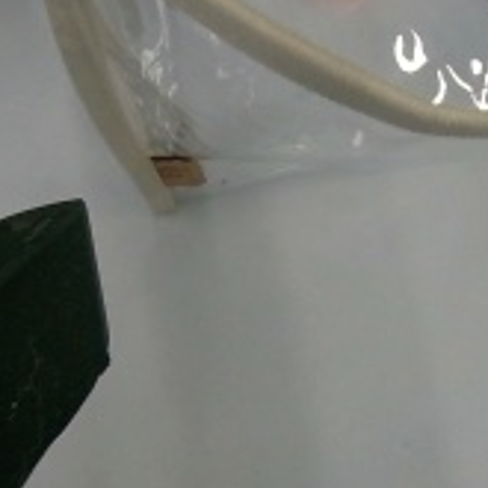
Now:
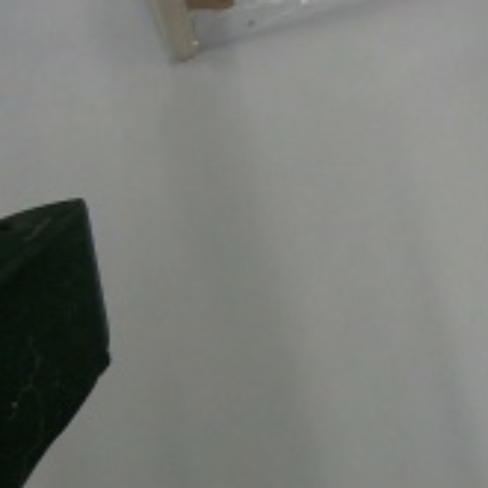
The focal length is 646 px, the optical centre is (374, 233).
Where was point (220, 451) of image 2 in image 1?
out of view
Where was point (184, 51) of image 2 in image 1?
[165, 208]
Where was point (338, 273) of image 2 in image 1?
[291, 406]
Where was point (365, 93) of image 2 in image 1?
[319, 248]
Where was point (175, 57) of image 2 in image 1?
[158, 211]
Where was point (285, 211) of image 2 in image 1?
[248, 351]
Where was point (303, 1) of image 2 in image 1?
[269, 162]
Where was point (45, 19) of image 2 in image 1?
[46, 170]
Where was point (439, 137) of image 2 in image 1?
[381, 290]
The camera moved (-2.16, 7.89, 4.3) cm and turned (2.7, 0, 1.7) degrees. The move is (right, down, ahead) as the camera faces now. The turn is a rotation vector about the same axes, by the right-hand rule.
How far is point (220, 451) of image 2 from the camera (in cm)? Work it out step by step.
Match in image 1: out of view, so can't triangulate
Depth by eye ≈ 23.7 cm
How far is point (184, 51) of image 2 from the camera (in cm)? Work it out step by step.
Match in image 1: (165, 208)
Lens distortion: small
Without the rotation = (165, 208) rotated by (-2.7, 0, -1.7) degrees = (165, 245)
Disparity in y = 245 - 51 = 194 px
Pixels from centre = 245 - 233 = 12 px
Depth = (focal length · move down - pixels from centre · move ahead) / disparity = (646 · 7.89 - 12 · 4.3) / 194 = (5096.94 - 51.6) / 194 = 5045.34 / 194 = 26.0 cm
